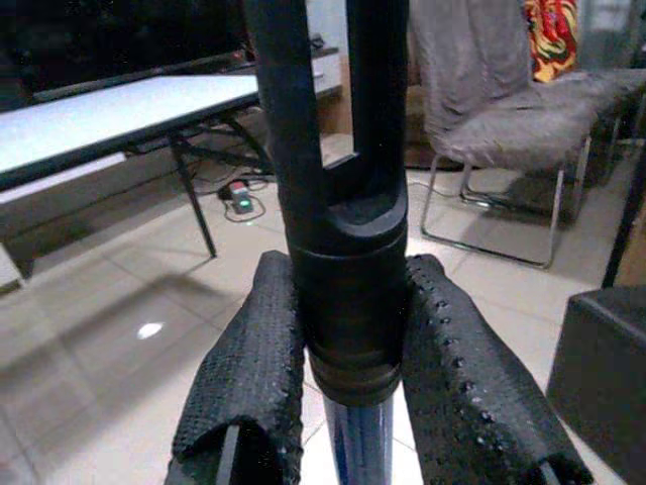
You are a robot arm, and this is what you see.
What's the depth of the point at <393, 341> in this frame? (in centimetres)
8.7 cm
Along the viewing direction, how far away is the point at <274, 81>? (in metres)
0.061 m
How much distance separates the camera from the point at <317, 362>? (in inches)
3.5 in
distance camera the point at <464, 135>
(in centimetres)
127.0 cm
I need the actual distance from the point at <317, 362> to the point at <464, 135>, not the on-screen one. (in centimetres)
130.5 cm
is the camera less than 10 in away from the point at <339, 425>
yes
